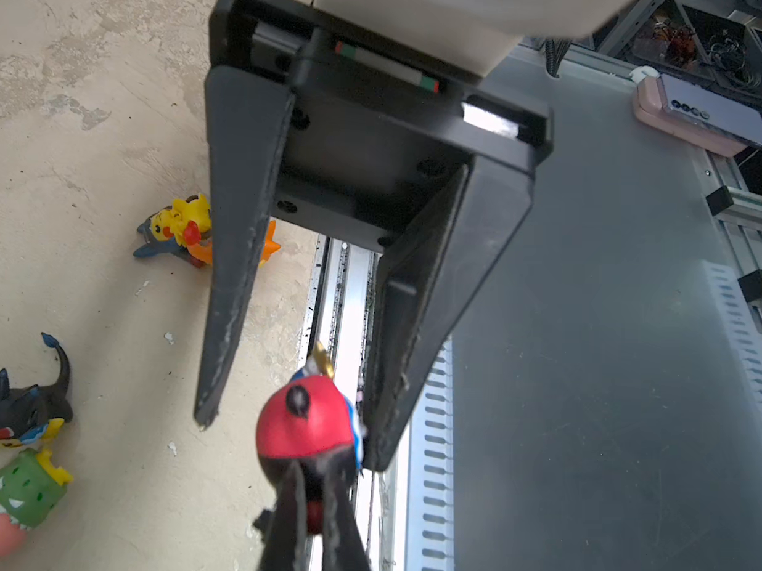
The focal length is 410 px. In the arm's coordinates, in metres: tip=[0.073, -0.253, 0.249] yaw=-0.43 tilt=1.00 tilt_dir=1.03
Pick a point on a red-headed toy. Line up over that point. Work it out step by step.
Red-headed toy: pixel (307, 421)
Going straight down, the gripper lands at: (262, 519)
Error right in the picture ≈ -0.004 m
Error up in the picture ≈ 0.016 m
Picture right, in the arm's axes = (cos(yaw), sin(yaw)) = (cos(-0.43), sin(-0.43)) = (0.909, -0.417)
Picture up, in the arm's axes = (-sin(yaw), cos(yaw)) = (0.417, 0.909)
Move = error right · picture right + error up · picture up = -0.004 · (0.909, -0.417) + 0.016 · (0.417, 0.909) = (0.003, 0.016) m
Goal = tip + move = (0.073, -0.253) + (0.003, 0.016) = (0.076, -0.237) m
Distance to move = √(0.003² + 0.016²) = 0.016 m
Lined up to begin with (within 0.02 m)? 0.016 < 0.02, so yes
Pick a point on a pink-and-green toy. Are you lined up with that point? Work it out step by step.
Pink-and-green toy: pixel (0, 510)
Going straight down, the gripper lands at: (262, 519)
Error right in the picture ≈ -0.154 m
Error up in the picture ≈ 0.004 m
Picture right, in the arm's axes = (cos(yaw), sin(yaw)) = (cos(-0.43), sin(-0.43)) = (0.909, -0.417)
Picture up, in the arm's axes = (-sin(yaw), cos(yaw)) = (0.417, 0.909)
Move = error right · picture right + error up · picture up = -0.154 · (0.909, -0.417) + 0.004 · (0.417, 0.909) = (-0.138, 0.068) m
Goal = tip + move = (0.073, -0.253) + (-0.138, 0.068) = (-0.065, -0.185) m
Distance to move = √((-0.138)² + 0.068²) = 0.154 m
Lined up (within 0.02 m)? 0.154 ≥ 0.02, so no
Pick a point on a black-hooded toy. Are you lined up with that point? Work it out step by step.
Black-hooded toy: pixel (22, 406)
Going straight down, the gripper lands at: (262, 519)
Error right in the picture ≈ -0.151 m
Error up in the picture ≈ 0.056 m
Picture right, in the arm's axes = (cos(yaw), sin(yaw)) = (cos(-0.43), sin(-0.43)) = (0.909, -0.417)
Picture up, in the arm's axes = (-sin(yaw), cos(yaw)) = (0.417, 0.909)
Move = error right · picture right + error up · picture up = -0.151 · (0.909, -0.417) + 0.056 · (0.417, 0.909) = (-0.114, 0.114) m
Goal = tip + move = (0.073, -0.253) + (-0.114, 0.114) = (-0.041, -0.139) m
Distance to move = √((-0.114)² + 0.114²) = 0.161 m
Lined up (within 0.02 m)? 0.161 ≥ 0.02, so no
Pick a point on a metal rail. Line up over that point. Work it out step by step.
Metal rail: pixel (346, 293)
Going straight down, the gripper lands at: (262, 519)
Error right in the picture ≈ 0.069 m
Error up in the picture ≈ 0.177 m
Picture right, in the arm's axes = (cos(yaw), sin(yaw)) = (cos(-0.43), sin(-0.43)) = (0.909, -0.417)
Picture up, in the arm's axes = (-sin(yaw), cos(yaw)) = (0.417, 0.909)
Move = error right · picture right + error up · picture up = 0.069 · (0.909, -0.417) + 0.177 · (0.417, 0.909) = (0.137, 0.132) m
Goal = tip + move = (0.073, -0.253) + (0.137, 0.132) = (0.210, -0.121) m
Distance to move = √(0.137² + 0.132²) = 0.190 m
Lined up to begin with (within 0.02 m)? 0.190 ≥ 0.02, so no
